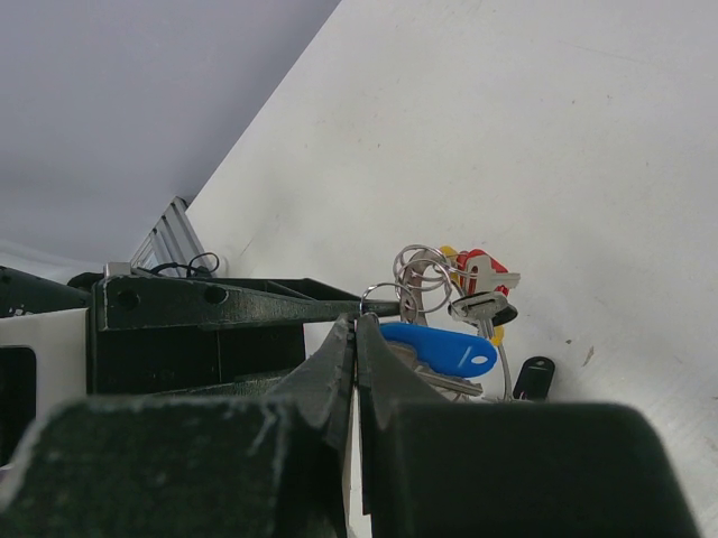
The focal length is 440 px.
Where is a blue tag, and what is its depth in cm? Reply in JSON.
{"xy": [452, 353], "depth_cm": 19.1}
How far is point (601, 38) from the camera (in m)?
0.381
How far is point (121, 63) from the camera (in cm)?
62.2
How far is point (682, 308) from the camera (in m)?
0.279
